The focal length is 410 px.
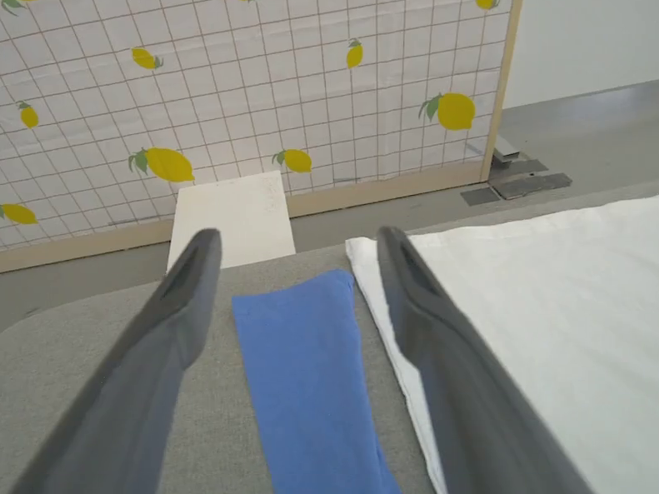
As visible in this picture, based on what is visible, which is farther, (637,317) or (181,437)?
(637,317)

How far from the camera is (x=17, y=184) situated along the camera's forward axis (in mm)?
726

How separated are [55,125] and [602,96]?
1.34 metres

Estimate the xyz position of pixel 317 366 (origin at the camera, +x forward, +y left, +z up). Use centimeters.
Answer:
(28.5, 0.9, -8.1)

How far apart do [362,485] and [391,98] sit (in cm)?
70.1

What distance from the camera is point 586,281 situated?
325 mm

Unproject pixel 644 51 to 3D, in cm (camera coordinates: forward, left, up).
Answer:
(106.7, -80.9, 50.4)

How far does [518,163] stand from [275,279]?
0.89 metres

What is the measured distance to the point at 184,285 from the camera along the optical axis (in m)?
0.09

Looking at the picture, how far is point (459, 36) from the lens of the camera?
0.73 metres

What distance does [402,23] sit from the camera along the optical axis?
689 millimetres

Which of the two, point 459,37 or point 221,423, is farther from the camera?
point 459,37

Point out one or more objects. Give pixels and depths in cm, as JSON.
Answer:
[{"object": "lemon-patterned tiled screen", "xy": [169, 77], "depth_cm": 65.7}]

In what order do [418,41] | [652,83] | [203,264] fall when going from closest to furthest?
[203,264] → [418,41] → [652,83]

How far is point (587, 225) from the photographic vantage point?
1.217 ft

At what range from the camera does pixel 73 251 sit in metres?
0.87

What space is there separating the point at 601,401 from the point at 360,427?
0.14 m

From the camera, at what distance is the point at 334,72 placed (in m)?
0.72
